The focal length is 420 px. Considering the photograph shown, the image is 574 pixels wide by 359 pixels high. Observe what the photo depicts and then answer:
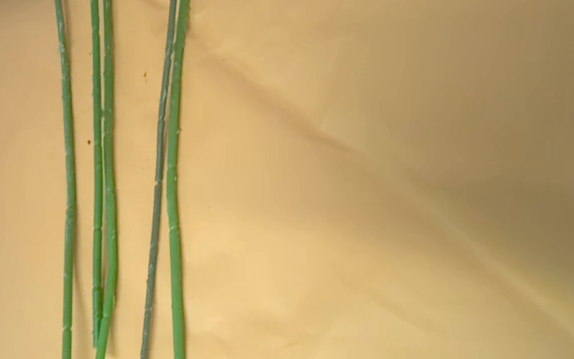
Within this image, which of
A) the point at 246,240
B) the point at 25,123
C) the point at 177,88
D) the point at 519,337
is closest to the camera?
the point at 519,337

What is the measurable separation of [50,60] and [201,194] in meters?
0.155

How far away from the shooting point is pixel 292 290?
0.221 meters

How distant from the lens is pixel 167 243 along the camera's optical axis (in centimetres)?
24.5

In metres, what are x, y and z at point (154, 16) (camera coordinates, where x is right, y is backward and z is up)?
(-0.085, -0.268, 0.096)

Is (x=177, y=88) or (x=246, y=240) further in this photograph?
(x=177, y=88)

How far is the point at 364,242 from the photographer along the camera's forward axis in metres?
0.214

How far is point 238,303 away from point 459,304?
108mm

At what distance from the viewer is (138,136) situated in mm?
260

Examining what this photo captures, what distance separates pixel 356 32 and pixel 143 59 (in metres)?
0.131

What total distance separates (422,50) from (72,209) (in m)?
0.225

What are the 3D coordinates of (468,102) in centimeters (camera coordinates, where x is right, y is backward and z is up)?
(8.1, -21.1, 3.2)

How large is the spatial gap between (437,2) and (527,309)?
0.137 m

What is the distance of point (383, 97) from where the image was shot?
222mm

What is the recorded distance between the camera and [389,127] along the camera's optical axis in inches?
8.62

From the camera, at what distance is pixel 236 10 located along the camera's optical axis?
0.824ft

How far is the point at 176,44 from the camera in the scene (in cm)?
25.8

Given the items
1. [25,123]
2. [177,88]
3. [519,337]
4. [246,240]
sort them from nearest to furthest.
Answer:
1. [519,337]
2. [246,240]
3. [177,88]
4. [25,123]

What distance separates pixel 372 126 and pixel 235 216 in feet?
0.277

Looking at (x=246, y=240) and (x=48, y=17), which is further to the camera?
(x=48, y=17)

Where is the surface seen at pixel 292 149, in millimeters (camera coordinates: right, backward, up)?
(1, -231, 14)

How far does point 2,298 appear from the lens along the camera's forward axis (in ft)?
0.905

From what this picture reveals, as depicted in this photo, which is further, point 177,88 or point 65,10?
point 65,10
